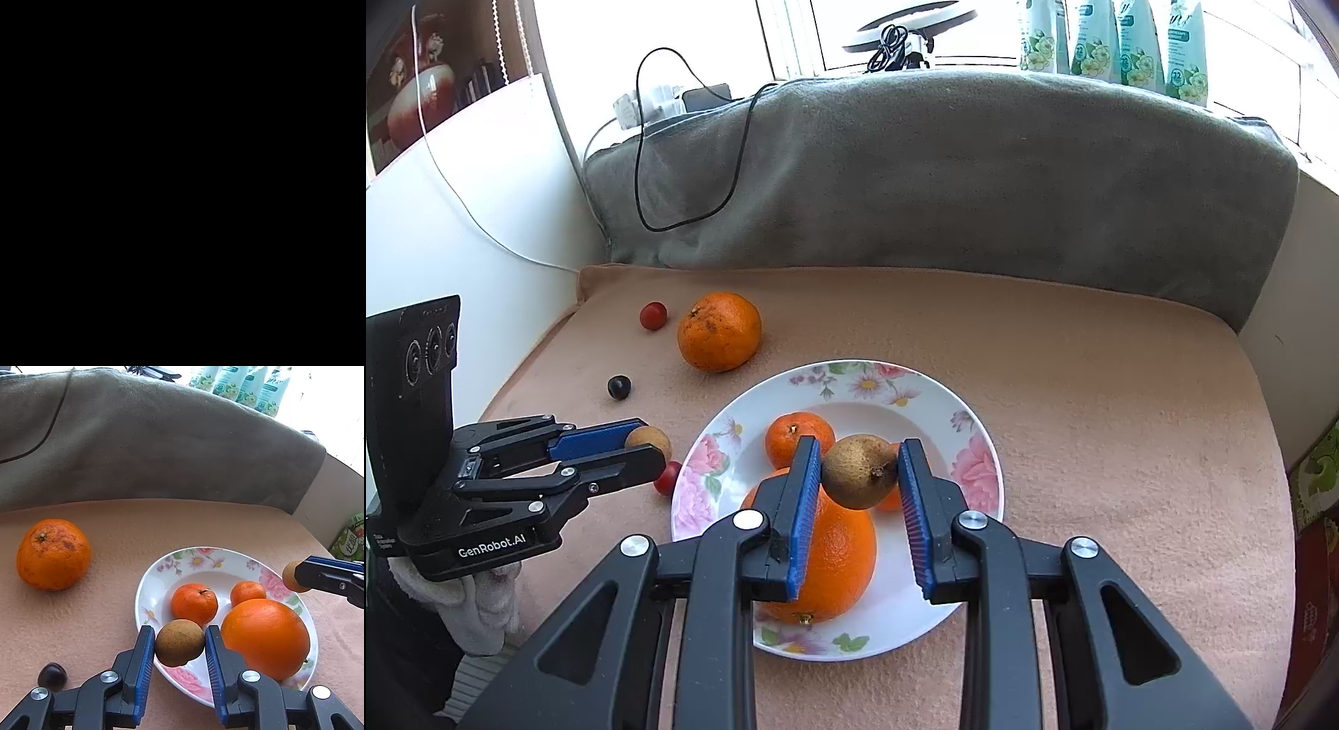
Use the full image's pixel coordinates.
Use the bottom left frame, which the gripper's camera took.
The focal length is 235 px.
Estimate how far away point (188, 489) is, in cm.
35.3
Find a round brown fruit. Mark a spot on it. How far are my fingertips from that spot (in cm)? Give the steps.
Where the fingertips would meet: pixel (179, 633), depth ~ 13.1 cm
Round brown fruit: pixel (180, 643), depth ~ 11.0 cm
Forward = object depth - fingertip depth = 11.0 - 13.1 = -2.1 cm
Right of the fingertips ~ 0.0 cm
Down from the fingertips ~ 0.0 cm
Distance = sqrt(forward**2 + right**2 + down**2) = sqrt((-2.1)**2 + 0.0**2 + 0.0**2) = 2.1 cm
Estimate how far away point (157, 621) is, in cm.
18.6
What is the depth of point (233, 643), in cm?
16.6
